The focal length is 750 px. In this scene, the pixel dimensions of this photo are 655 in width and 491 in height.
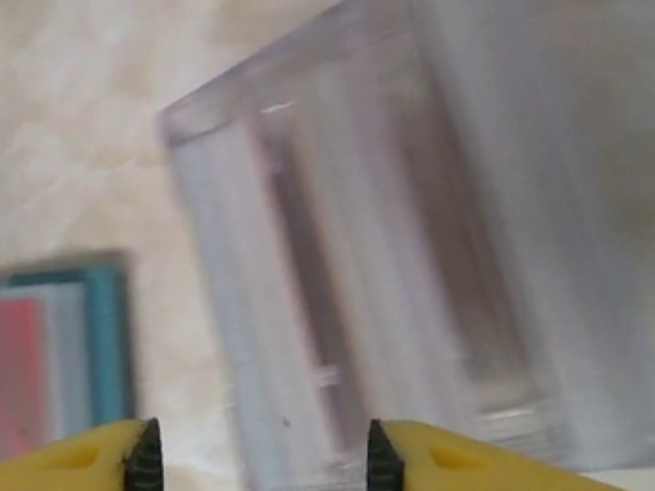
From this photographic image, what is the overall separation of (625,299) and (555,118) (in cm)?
4.8

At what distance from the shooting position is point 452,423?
146 millimetres

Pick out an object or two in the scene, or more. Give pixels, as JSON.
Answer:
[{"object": "clear tray", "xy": [214, 280]}]

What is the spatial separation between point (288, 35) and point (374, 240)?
0.354 feet

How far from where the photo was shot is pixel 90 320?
0.258 metres

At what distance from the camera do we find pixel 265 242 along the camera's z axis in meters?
0.174

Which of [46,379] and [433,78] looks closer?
[433,78]

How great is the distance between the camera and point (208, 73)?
246mm

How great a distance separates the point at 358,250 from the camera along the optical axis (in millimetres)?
151

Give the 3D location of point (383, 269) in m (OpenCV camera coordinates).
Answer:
(0.011, 0.004, 0.149)

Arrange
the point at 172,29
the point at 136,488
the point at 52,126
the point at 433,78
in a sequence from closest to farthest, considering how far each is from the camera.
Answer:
1. the point at 136,488
2. the point at 433,78
3. the point at 172,29
4. the point at 52,126

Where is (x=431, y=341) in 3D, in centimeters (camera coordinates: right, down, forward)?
(1.9, 1.8, 14.6)

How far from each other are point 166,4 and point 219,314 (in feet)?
0.427

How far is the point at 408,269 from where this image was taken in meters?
0.147

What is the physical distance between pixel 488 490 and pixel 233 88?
125mm

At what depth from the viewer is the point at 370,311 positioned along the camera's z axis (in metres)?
0.150

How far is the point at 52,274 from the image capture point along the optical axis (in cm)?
27.0

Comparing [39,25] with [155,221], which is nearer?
[155,221]
